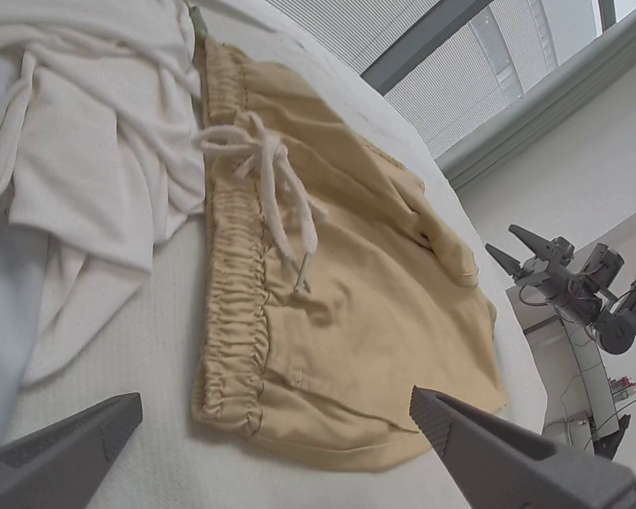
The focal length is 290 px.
[request] camera to point (318,331) distance pls
[reply] 0.174 m from the camera.
[request] Compare the depth of point (249,80) and point (499,226). Which is farther?
[reply] Farther: point (499,226)
[request] Judging from the image, how far is point (236,446) from point (69,291)?
[reply] Roughly 0.091 m.
[request] Which lies at a shorter distance from the camera: point (236,446) or point (69,291)?
[reply] Point (69,291).
